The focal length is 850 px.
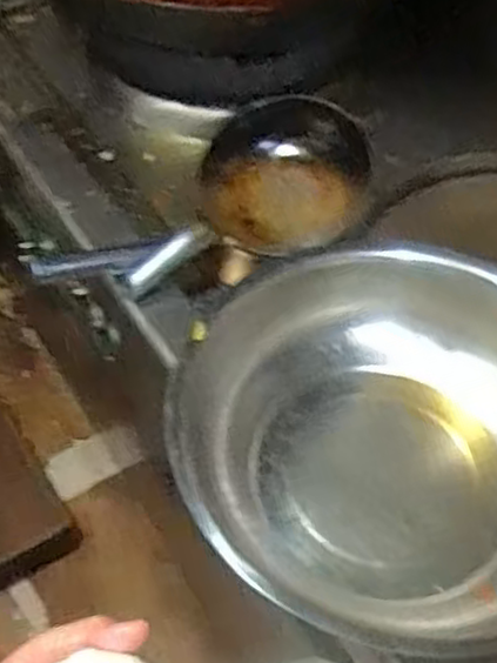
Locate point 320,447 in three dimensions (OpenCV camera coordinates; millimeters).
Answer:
(74, 120, 878)

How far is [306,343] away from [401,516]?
203 mm

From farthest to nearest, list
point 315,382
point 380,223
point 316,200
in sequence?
point 380,223 → point 316,200 → point 315,382

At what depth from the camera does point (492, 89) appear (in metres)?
1.168

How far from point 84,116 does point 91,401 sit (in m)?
0.709

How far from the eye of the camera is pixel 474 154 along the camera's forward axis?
1.164m

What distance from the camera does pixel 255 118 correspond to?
111.4cm

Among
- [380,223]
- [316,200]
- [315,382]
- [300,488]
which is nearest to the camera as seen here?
[300,488]

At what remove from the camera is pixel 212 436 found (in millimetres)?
819

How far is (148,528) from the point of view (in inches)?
65.51

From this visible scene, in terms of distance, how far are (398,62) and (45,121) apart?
498 mm

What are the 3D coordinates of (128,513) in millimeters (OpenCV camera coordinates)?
(-237, 360, 1667)

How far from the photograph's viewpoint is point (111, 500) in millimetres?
1669

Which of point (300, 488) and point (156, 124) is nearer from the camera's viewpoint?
point (300, 488)

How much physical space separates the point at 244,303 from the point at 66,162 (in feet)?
1.592

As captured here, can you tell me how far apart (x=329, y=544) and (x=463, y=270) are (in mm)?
307

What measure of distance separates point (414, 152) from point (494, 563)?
60.7 centimetres

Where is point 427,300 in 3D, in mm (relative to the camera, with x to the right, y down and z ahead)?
(185, -32, 892)

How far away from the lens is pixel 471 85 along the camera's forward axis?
117.4cm

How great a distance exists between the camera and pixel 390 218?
120.2 centimetres

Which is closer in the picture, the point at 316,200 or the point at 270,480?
the point at 270,480

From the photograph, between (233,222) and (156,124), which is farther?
(156,124)

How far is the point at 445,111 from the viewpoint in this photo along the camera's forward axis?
1.183 meters
